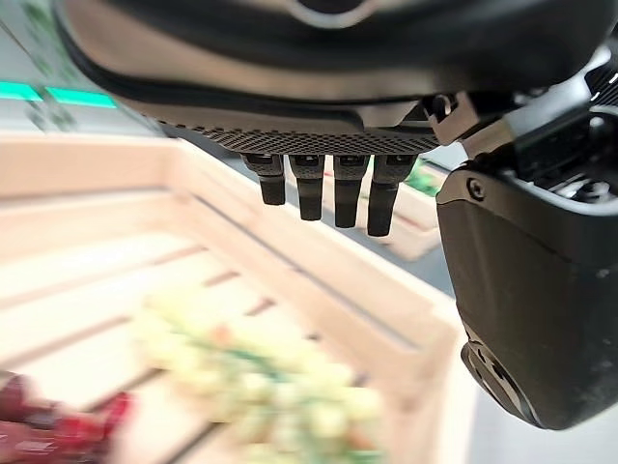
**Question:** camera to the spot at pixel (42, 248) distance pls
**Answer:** About 0.285 meters.

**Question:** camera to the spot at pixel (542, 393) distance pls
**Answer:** About 0.075 meters.

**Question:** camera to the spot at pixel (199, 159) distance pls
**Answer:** About 0.371 meters.

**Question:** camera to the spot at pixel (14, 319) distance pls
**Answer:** About 0.223 meters.

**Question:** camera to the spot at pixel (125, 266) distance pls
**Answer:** About 0.304 meters.

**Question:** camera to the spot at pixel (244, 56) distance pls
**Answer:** About 0.048 meters.

